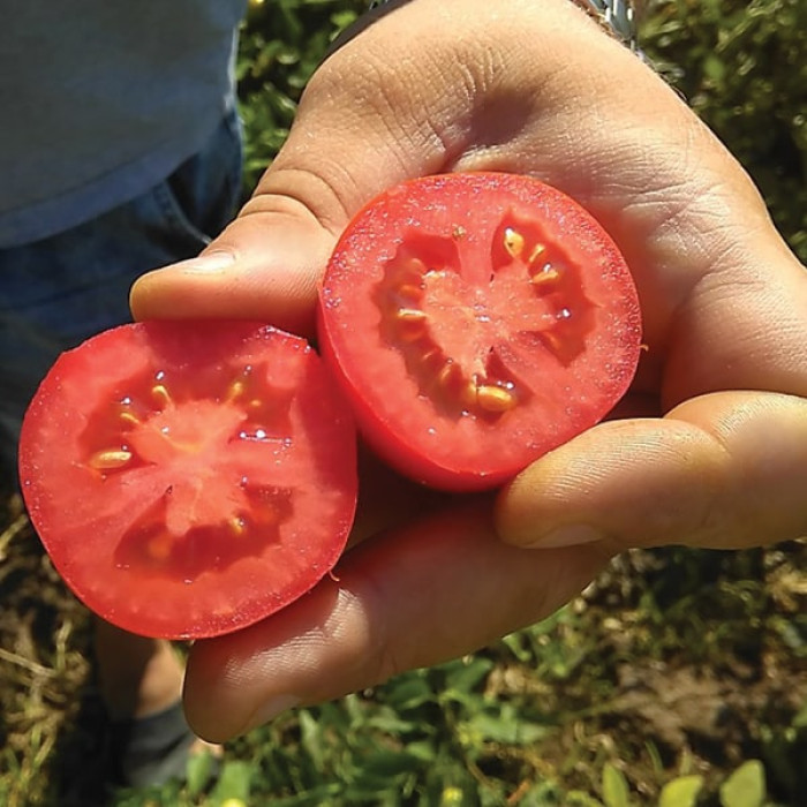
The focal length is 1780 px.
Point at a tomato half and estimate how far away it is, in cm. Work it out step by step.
Location: (190, 474)
Endpoints: (20, 472), (354, 474)
Size in the image = √((354 - 20)² + (474 - 472)²) = 334 px
Actual size ≈ 5.6 cm
Depth = focal length × actual size / size in the image = 1780 × 5.6 / 334 = 29.8 cm
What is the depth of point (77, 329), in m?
0.373
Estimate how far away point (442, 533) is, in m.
0.306
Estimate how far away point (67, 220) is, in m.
0.349
